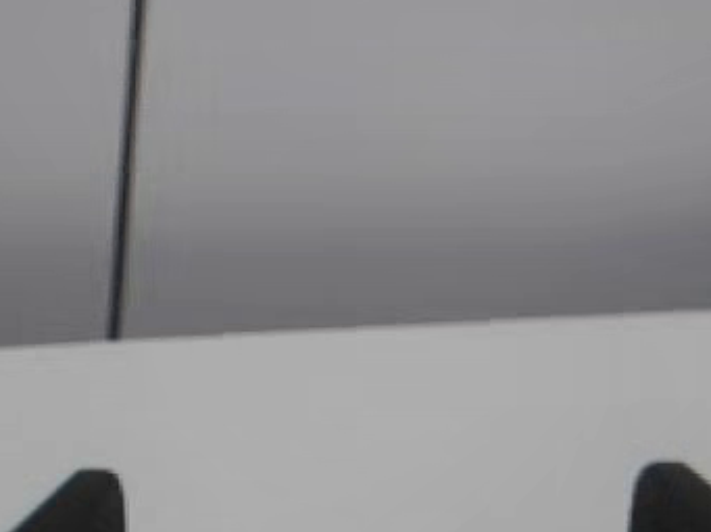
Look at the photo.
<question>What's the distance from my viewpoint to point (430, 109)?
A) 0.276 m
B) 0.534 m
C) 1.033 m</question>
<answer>B) 0.534 m</answer>
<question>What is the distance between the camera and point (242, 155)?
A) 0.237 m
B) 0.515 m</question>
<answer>B) 0.515 m</answer>
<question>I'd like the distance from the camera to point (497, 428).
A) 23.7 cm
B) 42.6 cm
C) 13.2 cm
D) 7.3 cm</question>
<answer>B) 42.6 cm</answer>
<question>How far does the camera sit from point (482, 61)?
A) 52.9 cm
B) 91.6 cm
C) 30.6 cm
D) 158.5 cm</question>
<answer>A) 52.9 cm</answer>
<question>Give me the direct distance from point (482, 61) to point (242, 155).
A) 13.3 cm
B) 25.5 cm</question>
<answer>A) 13.3 cm</answer>
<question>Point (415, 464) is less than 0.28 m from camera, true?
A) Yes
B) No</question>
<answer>B) No</answer>
